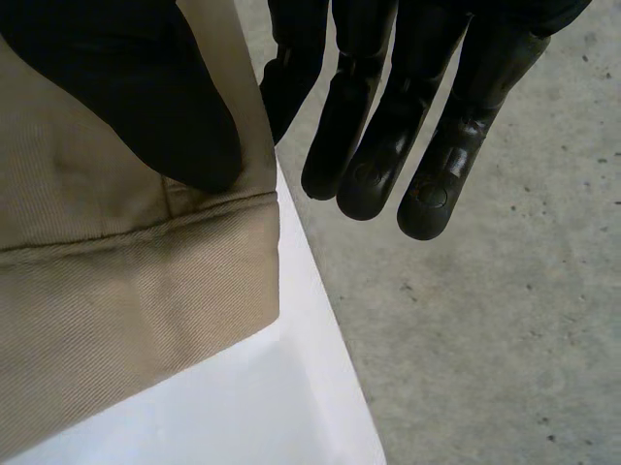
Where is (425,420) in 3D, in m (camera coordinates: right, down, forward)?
(0.159, 0.258, 0.510)

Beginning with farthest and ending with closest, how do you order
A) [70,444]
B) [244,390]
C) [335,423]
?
[335,423]
[244,390]
[70,444]

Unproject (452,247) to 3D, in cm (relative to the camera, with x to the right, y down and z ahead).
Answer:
(18.7, 2.3, 48.9)

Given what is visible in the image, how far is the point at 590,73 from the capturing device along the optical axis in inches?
17.22

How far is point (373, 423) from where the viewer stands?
51.5 centimetres

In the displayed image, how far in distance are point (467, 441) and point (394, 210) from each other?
31.8 centimetres

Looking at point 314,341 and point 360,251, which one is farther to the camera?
point 360,251

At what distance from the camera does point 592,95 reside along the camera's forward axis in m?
0.438

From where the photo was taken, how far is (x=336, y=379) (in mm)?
439

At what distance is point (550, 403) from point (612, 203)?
9.93 inches

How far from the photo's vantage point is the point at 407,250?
0.505 m

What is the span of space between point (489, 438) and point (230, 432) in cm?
41.3

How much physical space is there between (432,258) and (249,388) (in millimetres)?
317

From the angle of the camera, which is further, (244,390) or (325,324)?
(325,324)

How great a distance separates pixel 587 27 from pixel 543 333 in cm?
36.3

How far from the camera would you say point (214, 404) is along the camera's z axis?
223mm

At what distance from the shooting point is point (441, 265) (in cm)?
49.4

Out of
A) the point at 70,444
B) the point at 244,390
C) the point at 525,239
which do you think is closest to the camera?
the point at 70,444

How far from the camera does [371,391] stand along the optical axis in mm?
528

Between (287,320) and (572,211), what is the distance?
1.184 ft

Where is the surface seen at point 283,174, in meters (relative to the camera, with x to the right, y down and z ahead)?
(-0.033, -0.077, 0.544)

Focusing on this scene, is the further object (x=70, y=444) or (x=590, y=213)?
(x=590, y=213)

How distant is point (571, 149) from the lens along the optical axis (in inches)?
17.57
